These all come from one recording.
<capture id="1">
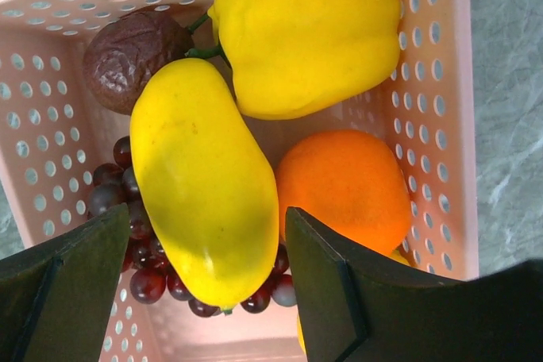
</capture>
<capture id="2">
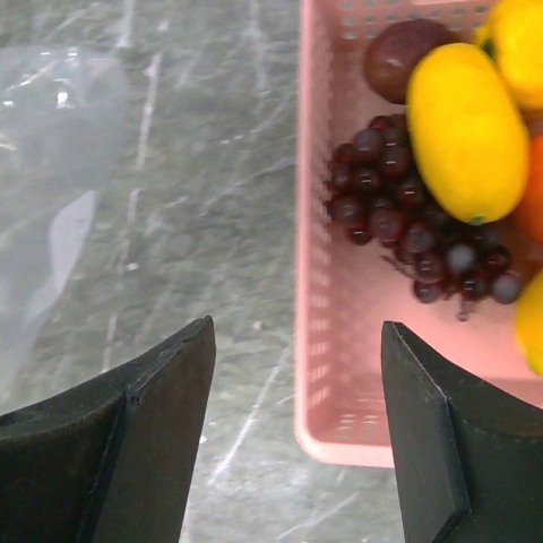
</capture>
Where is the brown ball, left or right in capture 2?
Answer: right
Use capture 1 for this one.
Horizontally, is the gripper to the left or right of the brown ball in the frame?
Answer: right
